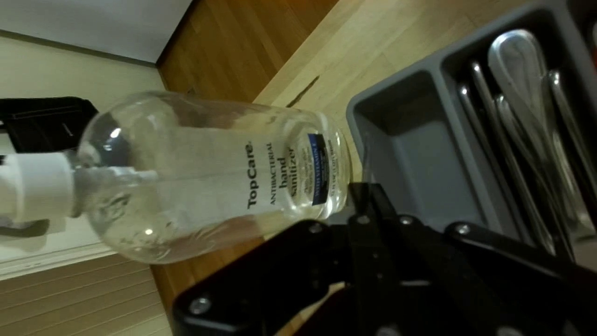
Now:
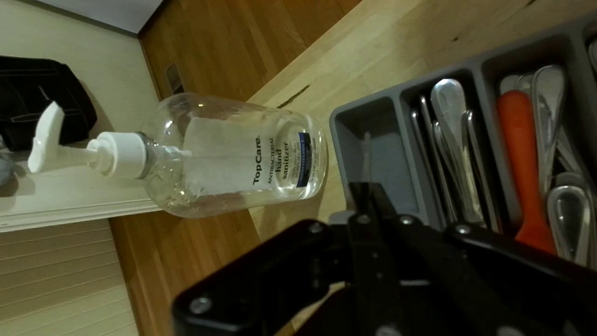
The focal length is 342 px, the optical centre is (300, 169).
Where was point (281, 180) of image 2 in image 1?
[293, 198]
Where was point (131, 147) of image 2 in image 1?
[48, 174]
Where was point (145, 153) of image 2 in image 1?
[72, 180]
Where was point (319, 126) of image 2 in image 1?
[336, 126]
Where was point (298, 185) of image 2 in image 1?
[315, 201]
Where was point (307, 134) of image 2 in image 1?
[319, 136]
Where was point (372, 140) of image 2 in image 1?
[407, 133]
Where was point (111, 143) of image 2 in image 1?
[14, 171]
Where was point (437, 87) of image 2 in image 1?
[497, 44]
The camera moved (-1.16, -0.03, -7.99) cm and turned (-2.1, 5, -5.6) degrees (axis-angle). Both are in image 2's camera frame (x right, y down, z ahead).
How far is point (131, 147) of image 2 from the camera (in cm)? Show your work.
In image 1: (48, 174)
Lens distortion: small
With the camera's turn undone = (48, 174) rotated by (2.1, -5, 5.6) degrees = (0, 133)
Shift in x = 0 - 131 = -131 px
Pixels from centre = 0 - 300 = -300 px
Depth = (focal length * move right - pixels from centre * move ahead) / shift = (342 * (-1.16) - (-300) * (-7.99)) / (-131) = (-396.72 - 2397) / (-131) = -2793.72 / (-131) = 21.3 cm
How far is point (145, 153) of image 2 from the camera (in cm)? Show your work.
In image 1: (72, 180)
Lens distortion: small
With the camera's turn undone = (72, 180) rotated by (2.1, -5, 5.6) degrees = (27, 142)
Shift in x = 27 - 145 = -118 px
Pixels from centre = 27 - 300 = -273 px
Depth = (focal length * move right - pixels from centre * move ahead) / shift = (342 * (-1.16) - (-273) * (-7.99)) / (-118) = (-396.72 - 2181.27) / (-118) = -2577.99 / (-118) = 21.8 cm
